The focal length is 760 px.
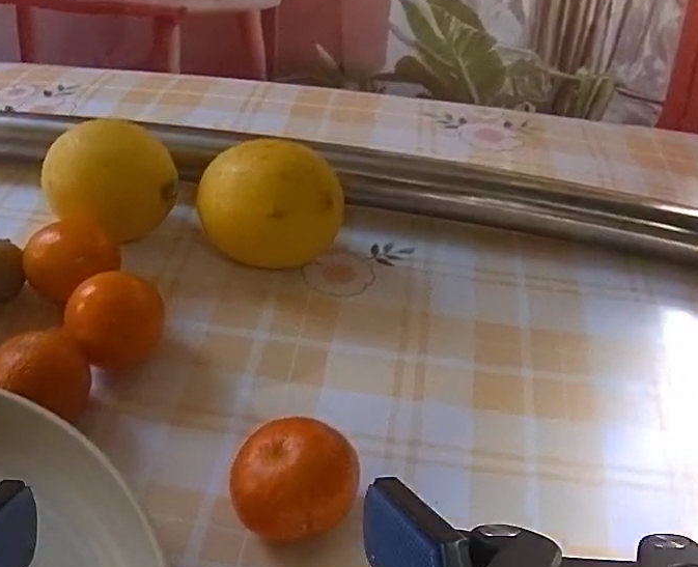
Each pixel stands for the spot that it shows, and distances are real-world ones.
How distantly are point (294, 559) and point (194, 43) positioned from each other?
663mm

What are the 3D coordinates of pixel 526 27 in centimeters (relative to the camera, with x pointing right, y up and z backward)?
(17.6, 24.1, -70.4)

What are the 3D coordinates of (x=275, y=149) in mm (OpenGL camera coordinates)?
(-29, 54, -310)

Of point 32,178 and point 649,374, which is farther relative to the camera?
point 32,178

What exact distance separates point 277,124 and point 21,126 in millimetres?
145

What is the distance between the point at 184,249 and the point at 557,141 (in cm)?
24.3

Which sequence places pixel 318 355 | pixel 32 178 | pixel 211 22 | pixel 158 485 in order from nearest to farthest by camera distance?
pixel 158 485, pixel 318 355, pixel 32 178, pixel 211 22

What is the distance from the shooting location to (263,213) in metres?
0.301

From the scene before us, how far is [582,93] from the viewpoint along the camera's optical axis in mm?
725

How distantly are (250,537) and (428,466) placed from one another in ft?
0.218

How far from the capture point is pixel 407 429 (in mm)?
273

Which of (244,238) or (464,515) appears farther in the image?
(244,238)

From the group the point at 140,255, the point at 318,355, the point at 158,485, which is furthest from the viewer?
the point at 140,255

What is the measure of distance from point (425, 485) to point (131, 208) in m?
0.165

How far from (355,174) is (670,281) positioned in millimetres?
159

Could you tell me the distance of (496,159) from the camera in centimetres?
42.8

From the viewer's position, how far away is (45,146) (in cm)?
37.1

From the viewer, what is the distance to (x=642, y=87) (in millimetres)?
700

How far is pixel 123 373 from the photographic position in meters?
0.280

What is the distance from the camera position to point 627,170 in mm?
436

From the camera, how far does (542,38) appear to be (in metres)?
0.707

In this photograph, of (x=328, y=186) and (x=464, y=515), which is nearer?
(x=464, y=515)

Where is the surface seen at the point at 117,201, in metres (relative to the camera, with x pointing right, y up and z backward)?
(-0.095, 0.035, -0.313)
